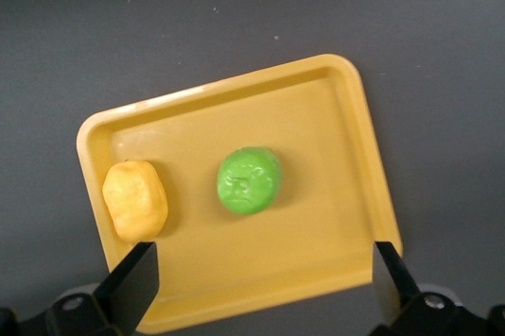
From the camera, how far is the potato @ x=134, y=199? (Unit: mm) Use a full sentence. The potato @ x=134, y=199 has a depth from the camera of 376 millimetres.
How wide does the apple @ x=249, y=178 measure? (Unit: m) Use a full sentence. The apple @ x=249, y=178 is roughly 0.066 metres across.
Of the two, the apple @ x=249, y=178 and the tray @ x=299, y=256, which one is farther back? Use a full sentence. Between the apple @ x=249, y=178 and the tray @ x=299, y=256, the one lying at greater depth is the tray.
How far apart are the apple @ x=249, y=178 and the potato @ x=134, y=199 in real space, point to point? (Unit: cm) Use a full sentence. The distance of the apple @ x=249, y=178 from the potato @ x=134, y=199 is about 12.2 centimetres.
